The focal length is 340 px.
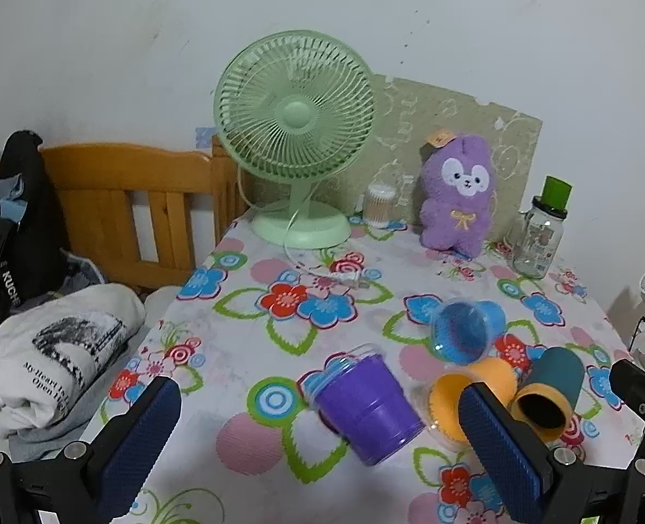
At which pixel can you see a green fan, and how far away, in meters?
(296,137), 0.405 meters

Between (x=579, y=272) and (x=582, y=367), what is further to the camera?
(x=579, y=272)

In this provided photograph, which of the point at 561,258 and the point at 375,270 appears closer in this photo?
the point at 375,270

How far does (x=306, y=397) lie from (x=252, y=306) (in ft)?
0.48

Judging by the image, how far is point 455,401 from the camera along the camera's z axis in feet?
0.88

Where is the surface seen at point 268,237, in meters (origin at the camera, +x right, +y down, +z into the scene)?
(-0.088, -0.040, 0.542)

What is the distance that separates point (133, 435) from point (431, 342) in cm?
34.7

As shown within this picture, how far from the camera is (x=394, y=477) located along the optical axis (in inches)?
8.85

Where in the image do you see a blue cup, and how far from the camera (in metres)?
(466, 327), 0.345 metres

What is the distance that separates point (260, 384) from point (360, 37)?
57.4 cm

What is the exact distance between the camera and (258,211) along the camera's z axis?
0.60m

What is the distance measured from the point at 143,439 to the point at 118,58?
784 mm

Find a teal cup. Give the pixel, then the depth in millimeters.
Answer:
(551,388), 242 millimeters

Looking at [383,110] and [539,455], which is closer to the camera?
[539,455]

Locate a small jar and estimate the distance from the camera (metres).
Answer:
(379, 203), 0.611 metres

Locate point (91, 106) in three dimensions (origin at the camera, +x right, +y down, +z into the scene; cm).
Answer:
(-53.8, -37.7, 58.8)

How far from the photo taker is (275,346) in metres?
0.34

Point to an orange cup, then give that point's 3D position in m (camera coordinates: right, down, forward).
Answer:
[450,404], at (0.117, 0.128, 0.271)

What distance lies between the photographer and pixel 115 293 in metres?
0.56

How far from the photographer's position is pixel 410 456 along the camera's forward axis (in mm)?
243

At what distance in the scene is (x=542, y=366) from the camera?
0.923 feet

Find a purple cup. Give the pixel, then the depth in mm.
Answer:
(366,409), 224 mm

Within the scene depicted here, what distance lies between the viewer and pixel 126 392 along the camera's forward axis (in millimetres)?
260
